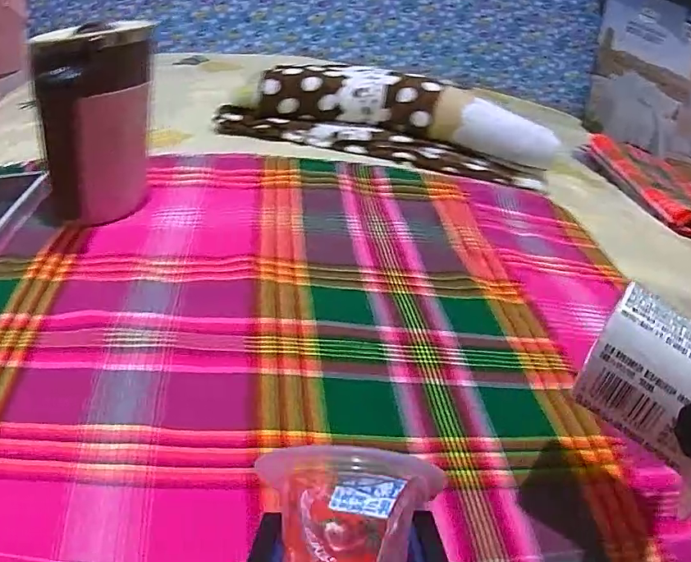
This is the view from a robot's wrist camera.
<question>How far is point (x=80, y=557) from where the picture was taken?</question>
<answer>approx. 132 mm</answer>
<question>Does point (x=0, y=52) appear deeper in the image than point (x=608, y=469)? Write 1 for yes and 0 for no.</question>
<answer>1</answer>
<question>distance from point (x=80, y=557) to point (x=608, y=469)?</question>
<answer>approx. 222 mm</answer>
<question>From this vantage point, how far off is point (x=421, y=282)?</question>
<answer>approx. 304 mm</answer>
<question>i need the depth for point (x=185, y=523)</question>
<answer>approx. 151 mm</answer>
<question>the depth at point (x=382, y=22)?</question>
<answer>approx. 1245 mm</answer>
